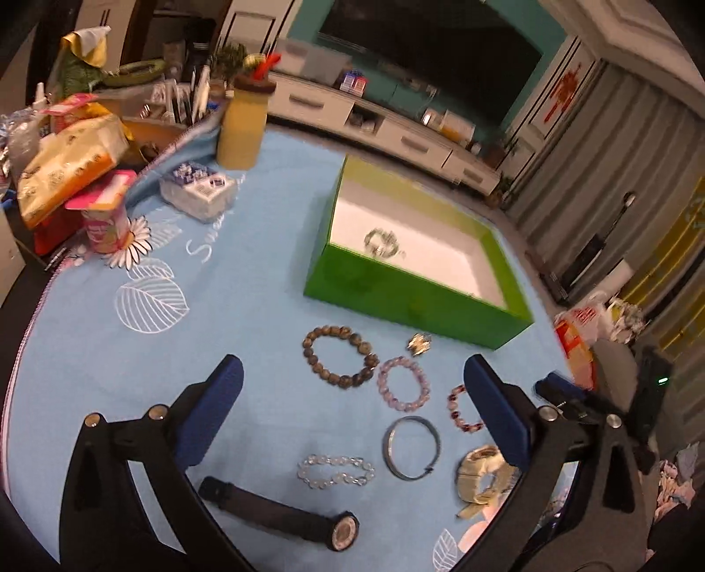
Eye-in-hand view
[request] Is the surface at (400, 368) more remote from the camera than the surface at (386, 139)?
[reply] No
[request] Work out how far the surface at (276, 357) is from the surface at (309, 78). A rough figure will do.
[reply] 178 centimetres
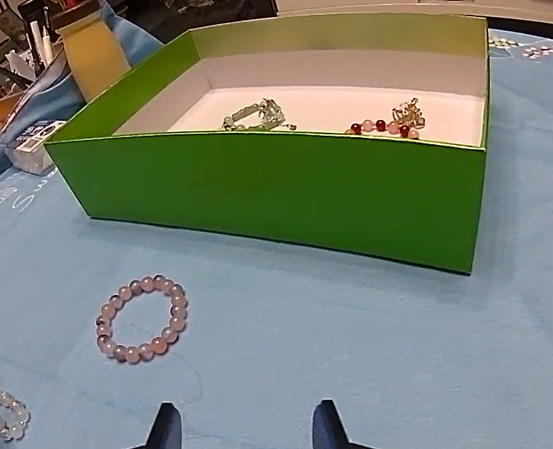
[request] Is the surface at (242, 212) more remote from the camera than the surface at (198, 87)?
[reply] No
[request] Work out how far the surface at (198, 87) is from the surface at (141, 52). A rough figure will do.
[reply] 22 centimetres
